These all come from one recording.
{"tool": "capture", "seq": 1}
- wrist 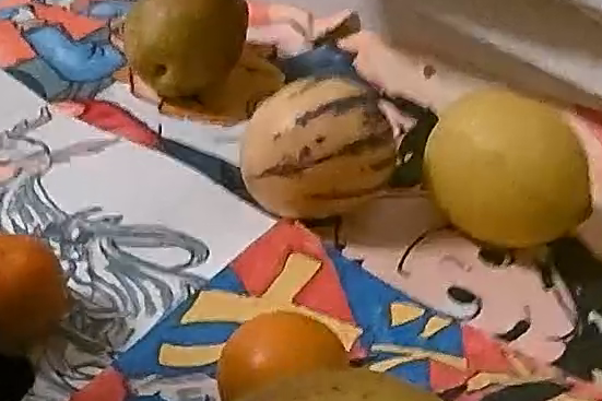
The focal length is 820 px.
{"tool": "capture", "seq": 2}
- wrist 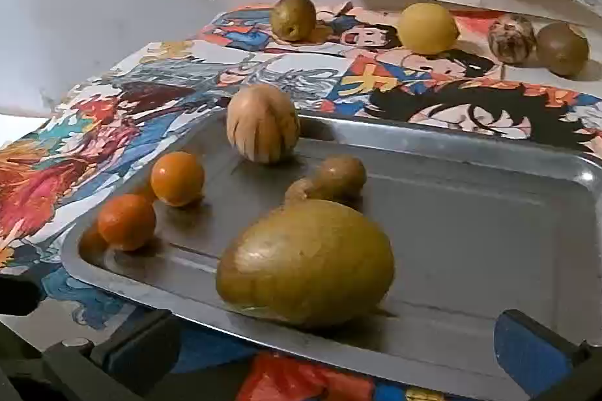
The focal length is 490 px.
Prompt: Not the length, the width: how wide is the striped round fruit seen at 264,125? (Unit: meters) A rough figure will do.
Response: 0.05 metres

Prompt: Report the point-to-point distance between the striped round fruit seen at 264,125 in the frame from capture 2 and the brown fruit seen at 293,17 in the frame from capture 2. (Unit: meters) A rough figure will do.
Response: 0.25 metres

